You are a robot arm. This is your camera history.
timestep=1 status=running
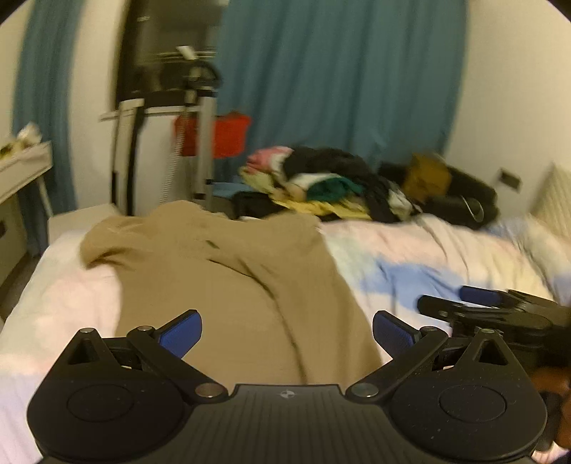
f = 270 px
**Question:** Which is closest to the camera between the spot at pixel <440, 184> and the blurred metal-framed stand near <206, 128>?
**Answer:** Comparing how far the spot at pixel <440, 184> and the blurred metal-framed stand near <206, 128> are from the camera, the nearer is the blurred metal-framed stand near <206, 128>.

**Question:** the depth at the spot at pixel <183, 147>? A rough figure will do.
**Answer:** The distance between the camera and the spot at pixel <183, 147> comes out to 1.0 m.

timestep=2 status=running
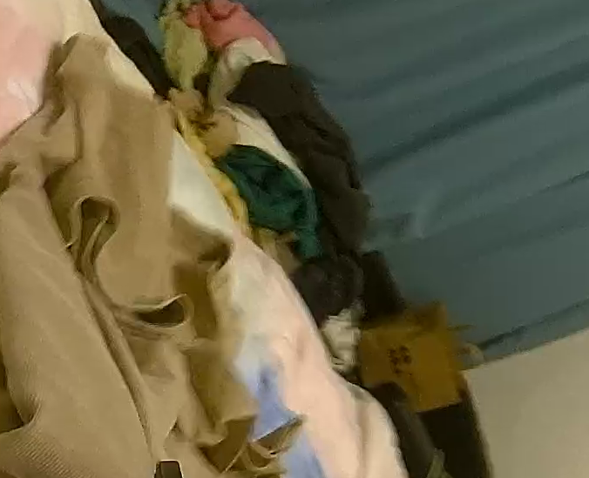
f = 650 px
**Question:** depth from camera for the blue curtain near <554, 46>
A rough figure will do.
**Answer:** The distance from the camera to the blue curtain near <554, 46> is 1.6 m.

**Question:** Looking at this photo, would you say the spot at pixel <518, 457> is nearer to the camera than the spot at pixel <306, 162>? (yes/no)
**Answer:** No.

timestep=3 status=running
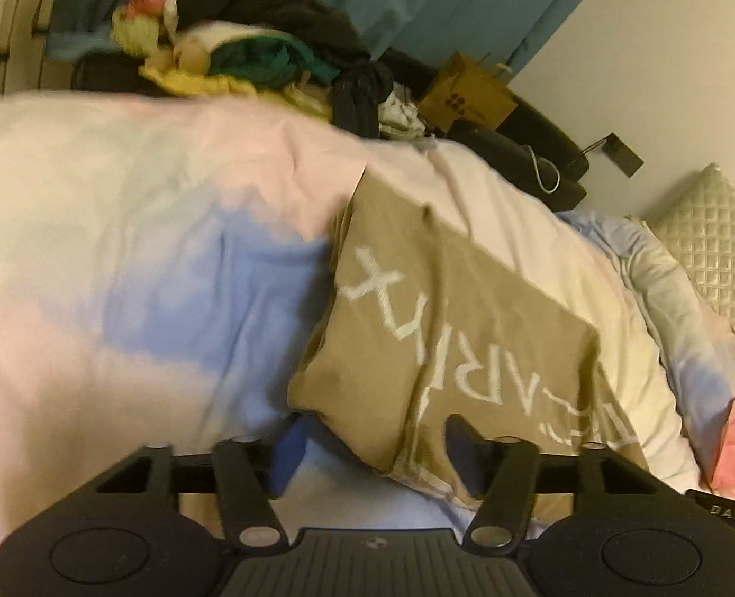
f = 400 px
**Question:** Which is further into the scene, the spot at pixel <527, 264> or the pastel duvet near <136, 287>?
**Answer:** Of the pair the spot at pixel <527, 264> and the pastel duvet near <136, 287>, the one farther out is the spot at pixel <527, 264>.

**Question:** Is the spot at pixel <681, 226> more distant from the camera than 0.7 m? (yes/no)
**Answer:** Yes.

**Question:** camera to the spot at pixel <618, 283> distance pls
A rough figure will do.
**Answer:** The estimated depth of the spot at pixel <618, 283> from the camera is 0.6 m.

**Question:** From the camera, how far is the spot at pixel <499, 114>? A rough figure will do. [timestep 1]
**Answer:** The depth at the spot at pixel <499, 114> is 1.2 m.

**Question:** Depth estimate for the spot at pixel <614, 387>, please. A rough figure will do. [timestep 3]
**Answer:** Along the camera's viewing axis, the spot at pixel <614, 387> is 0.4 m out.

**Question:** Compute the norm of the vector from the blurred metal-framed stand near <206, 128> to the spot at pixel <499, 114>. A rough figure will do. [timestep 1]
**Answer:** Between the blurred metal-framed stand near <206, 128> and the spot at pixel <499, 114>, the distance is 1.8 m.

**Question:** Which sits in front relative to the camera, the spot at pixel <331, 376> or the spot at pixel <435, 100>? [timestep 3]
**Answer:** Comparing the spot at pixel <331, 376> with the spot at pixel <435, 100>, the nearer to the camera is the spot at pixel <331, 376>.

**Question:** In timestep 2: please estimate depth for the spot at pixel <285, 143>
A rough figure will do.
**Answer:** The spot at pixel <285, 143> lies at roughly 1.3 m from the camera.

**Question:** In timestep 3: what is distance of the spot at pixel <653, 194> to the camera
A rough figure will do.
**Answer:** Looking through the camera, the spot at pixel <653, 194> is about 1.1 m away.

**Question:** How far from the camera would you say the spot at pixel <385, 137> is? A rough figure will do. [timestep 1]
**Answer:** Seen from the camera, the spot at pixel <385, 137> lies at a depth of 1.5 m.

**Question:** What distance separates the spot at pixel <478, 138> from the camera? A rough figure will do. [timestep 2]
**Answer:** Seen from the camera, the spot at pixel <478, 138> lies at a depth of 1.7 m.

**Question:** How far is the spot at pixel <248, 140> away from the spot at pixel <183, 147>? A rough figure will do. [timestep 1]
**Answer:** The real-world distance between the spot at pixel <248, 140> and the spot at pixel <183, 147> is approximately 0.5 m.

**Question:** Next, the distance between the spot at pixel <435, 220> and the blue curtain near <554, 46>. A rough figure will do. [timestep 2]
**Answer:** The straight-line distance between the spot at pixel <435, 220> and the blue curtain near <554, 46> is 0.6 m.

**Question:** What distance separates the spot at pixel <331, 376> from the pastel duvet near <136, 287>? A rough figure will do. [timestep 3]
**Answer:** The pastel duvet near <136, 287> lies at a distance from the spot at pixel <331, 376> of about 0.1 m.

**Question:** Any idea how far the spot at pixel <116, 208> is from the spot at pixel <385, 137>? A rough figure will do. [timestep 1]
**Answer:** The distance from the spot at pixel <116, 208> to the spot at pixel <385, 137> is 1.6 m.

